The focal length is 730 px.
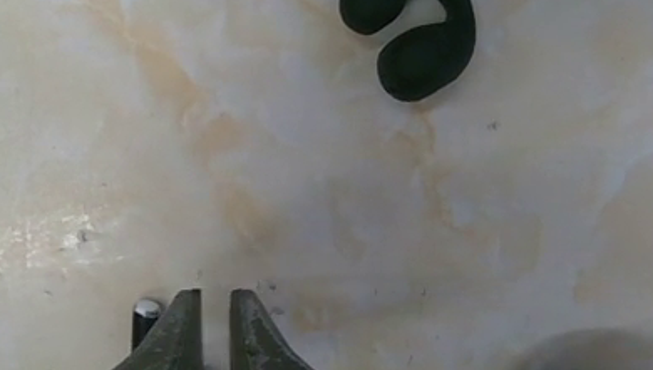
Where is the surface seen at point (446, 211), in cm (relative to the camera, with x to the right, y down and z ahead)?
(2.5, 0.6, 15.9)

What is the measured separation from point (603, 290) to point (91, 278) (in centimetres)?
11.4

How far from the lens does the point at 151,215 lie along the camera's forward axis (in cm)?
15.1

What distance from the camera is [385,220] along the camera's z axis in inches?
6.21

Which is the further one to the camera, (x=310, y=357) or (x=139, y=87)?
(x=310, y=357)

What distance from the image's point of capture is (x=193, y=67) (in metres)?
0.142

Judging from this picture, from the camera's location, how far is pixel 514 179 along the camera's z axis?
158 mm

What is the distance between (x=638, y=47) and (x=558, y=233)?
41 mm

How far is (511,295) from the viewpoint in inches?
6.59

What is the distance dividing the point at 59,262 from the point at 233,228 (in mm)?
39

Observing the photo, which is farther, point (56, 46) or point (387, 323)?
point (387, 323)

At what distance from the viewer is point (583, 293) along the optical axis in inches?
6.68

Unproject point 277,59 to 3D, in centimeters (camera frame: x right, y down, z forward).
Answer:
(-1.0, -2.5, 14.4)

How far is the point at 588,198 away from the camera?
0.162 m

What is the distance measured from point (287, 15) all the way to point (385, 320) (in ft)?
0.234

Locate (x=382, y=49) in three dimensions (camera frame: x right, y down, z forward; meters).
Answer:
(0.010, -0.027, 0.145)

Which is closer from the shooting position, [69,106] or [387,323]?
[69,106]

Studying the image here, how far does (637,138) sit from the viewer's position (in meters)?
0.158

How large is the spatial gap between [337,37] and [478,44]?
0.091 feet

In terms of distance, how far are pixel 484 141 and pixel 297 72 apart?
0.042 meters

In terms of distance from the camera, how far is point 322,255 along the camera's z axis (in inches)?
6.25
